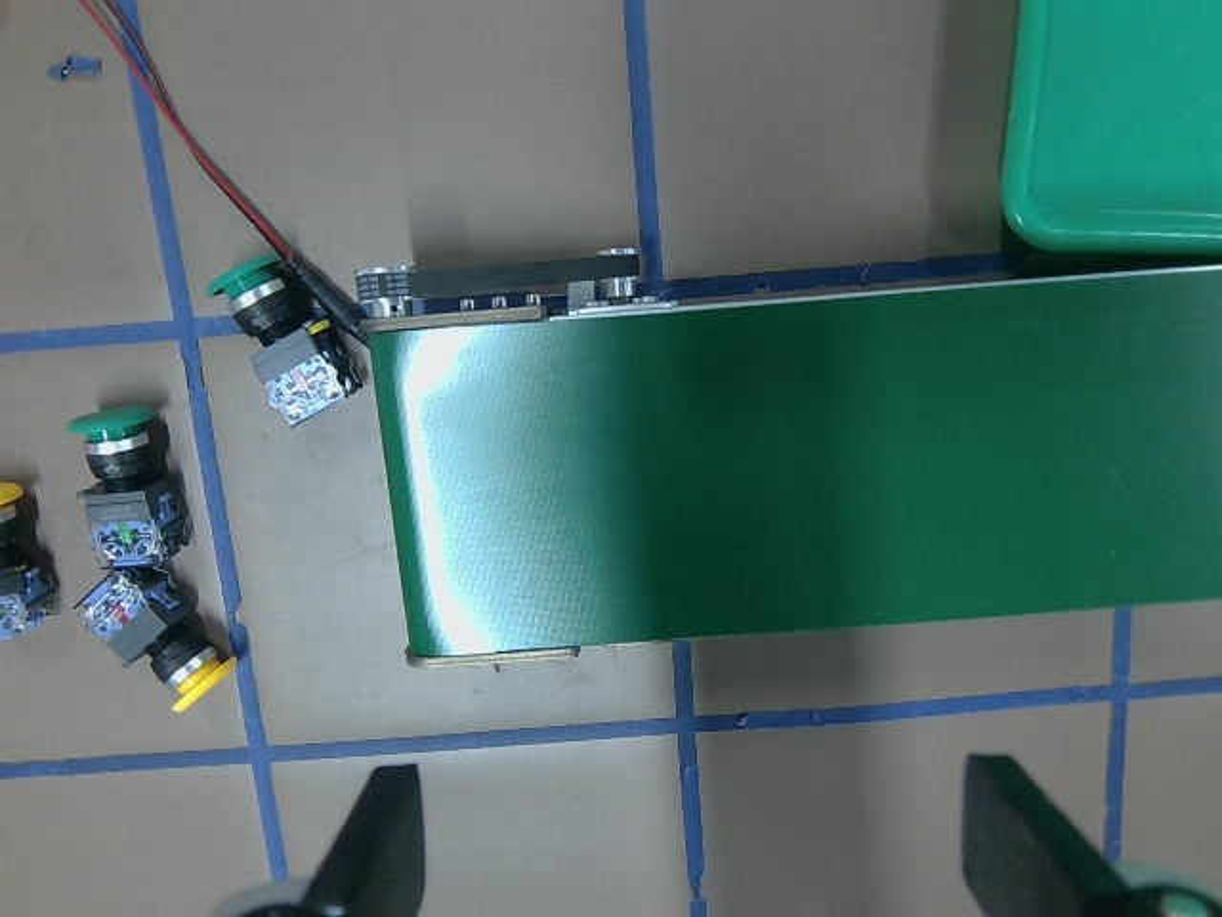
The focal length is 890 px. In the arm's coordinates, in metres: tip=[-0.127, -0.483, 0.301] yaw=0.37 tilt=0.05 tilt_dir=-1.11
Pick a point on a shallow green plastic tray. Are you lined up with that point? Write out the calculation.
Shallow green plastic tray: at (1114, 142)
Going straight down, the gripper lands at: (645, 504)
Offset right in the picture ≈ 0.230 m
Offset up in the picture ≈ 0.162 m
Picture right, in the arm's axes = (cos(yaw), sin(yaw)) = (cos(0.37), sin(0.37)) = (0.932, 0.362)
Picture up, in the arm's axes = (-sin(yaw), cos(yaw)) = (-0.362, 0.932)
Move = offset right × picture right + offset up × picture up = 0.230 × (0.932, 0.362) + 0.162 × (-0.362, 0.932) = (0.156, 0.234) m
New position = tip + move = (-0.127, -0.483) + (0.156, 0.234) = (0.029, -0.249) m
Length of the move = √(0.156² + 0.234²) = 0.281 m
Lined up (within 0.02 m)? 0.281 ≥ 0.02, so no
